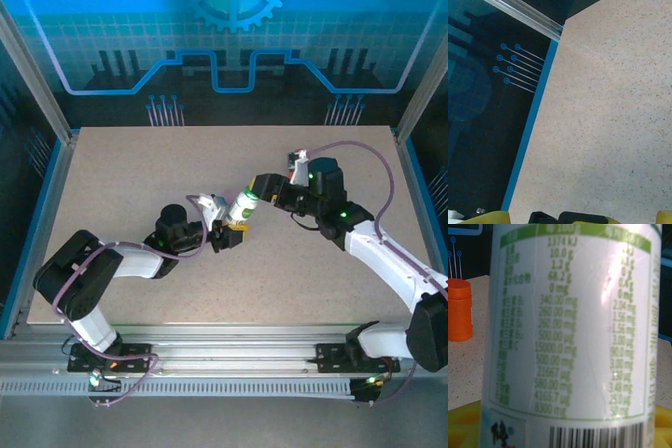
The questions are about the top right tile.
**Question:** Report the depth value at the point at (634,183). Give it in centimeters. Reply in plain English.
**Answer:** The depth of the point at (634,183) is 37.8 centimeters.

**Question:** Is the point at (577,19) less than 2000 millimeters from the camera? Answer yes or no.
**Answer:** Yes.

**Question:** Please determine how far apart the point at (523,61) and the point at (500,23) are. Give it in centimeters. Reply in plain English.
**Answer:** Between the point at (523,61) and the point at (500,23), the distance is 12.4 centimeters.

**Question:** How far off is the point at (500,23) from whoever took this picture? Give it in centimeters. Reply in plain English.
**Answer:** The distance from the camera to the point at (500,23) is 78.6 centimeters.

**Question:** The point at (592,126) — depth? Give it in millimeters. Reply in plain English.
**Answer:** The point at (592,126) appears at a camera distance of 513 millimeters.

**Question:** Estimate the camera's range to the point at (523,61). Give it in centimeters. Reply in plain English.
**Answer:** The distance between the lens and the point at (523,61) is 81.9 centimeters.

